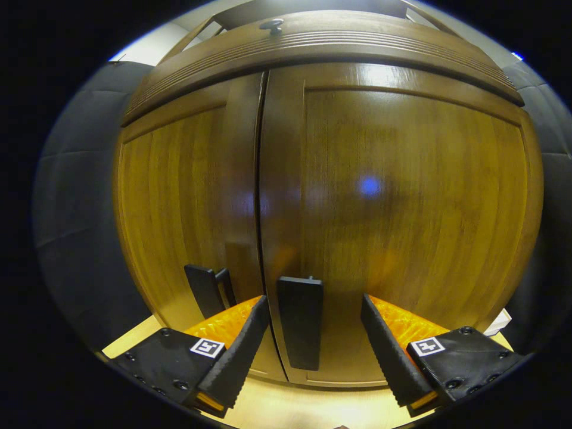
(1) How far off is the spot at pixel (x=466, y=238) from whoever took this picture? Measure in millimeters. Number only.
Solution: 96
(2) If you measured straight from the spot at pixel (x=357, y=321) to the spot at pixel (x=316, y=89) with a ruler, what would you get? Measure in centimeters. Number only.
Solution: 21.9
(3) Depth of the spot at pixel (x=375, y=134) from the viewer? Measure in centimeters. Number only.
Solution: 10.5
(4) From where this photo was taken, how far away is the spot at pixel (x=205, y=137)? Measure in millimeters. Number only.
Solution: 144
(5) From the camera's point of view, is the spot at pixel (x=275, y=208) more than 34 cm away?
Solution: nope
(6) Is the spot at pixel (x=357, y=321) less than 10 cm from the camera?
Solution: nope
